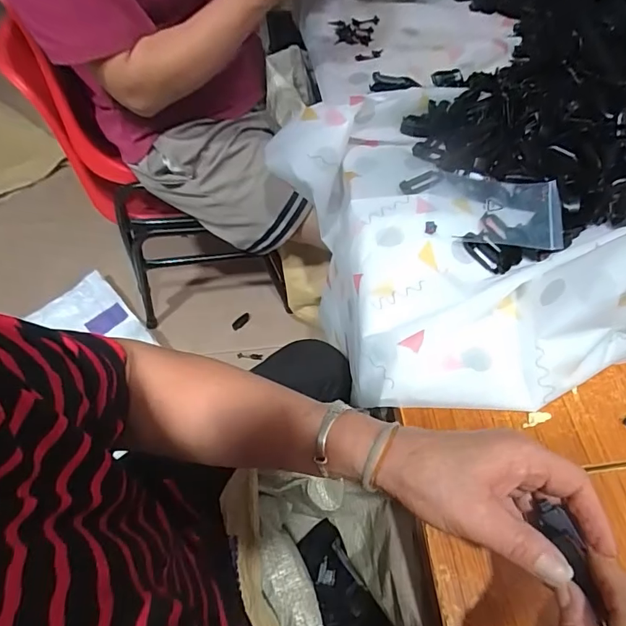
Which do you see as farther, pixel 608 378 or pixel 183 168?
pixel 183 168

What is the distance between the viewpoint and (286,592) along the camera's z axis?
1.306 feet

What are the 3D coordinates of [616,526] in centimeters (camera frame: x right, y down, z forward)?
(25.3, 17.8, 33.5)

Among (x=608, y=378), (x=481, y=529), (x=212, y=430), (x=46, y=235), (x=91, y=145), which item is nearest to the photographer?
(x=481, y=529)

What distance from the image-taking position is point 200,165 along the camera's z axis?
76.3cm

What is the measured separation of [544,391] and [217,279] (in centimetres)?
99.4

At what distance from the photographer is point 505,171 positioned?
588 millimetres

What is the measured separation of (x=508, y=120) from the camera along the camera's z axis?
1.944ft

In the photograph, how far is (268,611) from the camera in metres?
0.385

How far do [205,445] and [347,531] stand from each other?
0.310 meters

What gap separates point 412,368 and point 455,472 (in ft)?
0.557

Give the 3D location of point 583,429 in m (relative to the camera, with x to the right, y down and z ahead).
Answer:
(0.251, 0.109, 0.383)

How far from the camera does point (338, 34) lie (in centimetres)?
80.1

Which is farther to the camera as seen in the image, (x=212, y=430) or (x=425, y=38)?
(x=425, y=38)

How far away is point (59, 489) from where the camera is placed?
0.861 feet

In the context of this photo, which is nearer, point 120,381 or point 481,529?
point 481,529

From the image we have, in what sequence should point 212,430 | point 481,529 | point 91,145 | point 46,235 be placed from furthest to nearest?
1. point 46,235
2. point 91,145
3. point 212,430
4. point 481,529

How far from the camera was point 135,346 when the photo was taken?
1.171 feet

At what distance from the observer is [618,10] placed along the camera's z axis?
2.228 ft

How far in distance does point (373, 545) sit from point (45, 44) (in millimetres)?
691

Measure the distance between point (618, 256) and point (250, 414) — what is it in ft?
1.044

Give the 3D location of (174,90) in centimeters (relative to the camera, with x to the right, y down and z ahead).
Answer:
(-17.2, -28.4, 63.6)

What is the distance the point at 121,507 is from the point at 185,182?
581 millimetres
